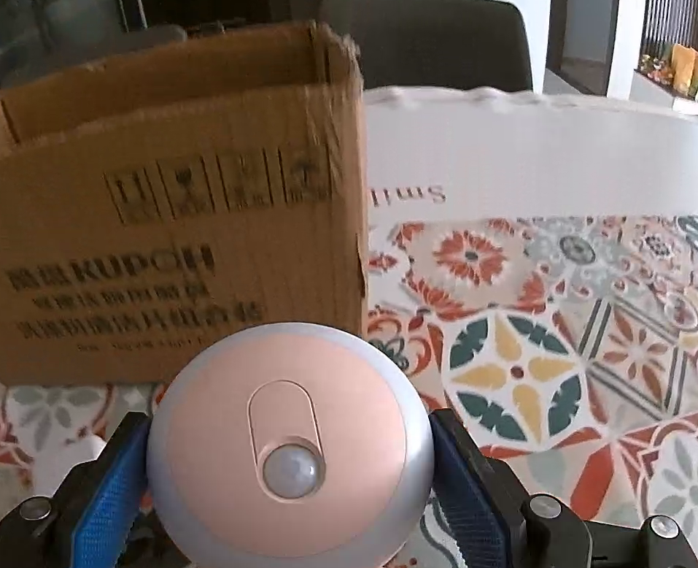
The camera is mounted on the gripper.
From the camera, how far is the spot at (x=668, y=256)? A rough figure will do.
Looks like 31 cm.

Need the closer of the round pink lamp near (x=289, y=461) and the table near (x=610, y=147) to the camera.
The round pink lamp is nearer the lens.

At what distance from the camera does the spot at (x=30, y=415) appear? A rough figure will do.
Its depth is about 21 cm.

